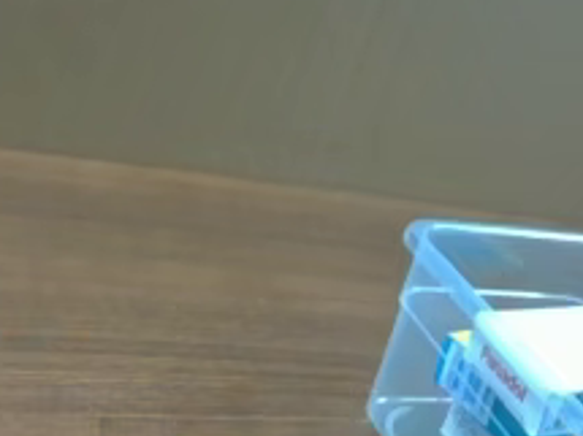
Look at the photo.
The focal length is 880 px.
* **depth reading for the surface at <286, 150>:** 25.3 inches
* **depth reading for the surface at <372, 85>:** 25.1 inches
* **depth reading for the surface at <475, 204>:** 28.2 inches
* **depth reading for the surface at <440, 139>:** 26.6 inches
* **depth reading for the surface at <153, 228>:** 21.2 inches
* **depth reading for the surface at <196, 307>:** 18.6 inches
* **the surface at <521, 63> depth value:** 26.0 inches
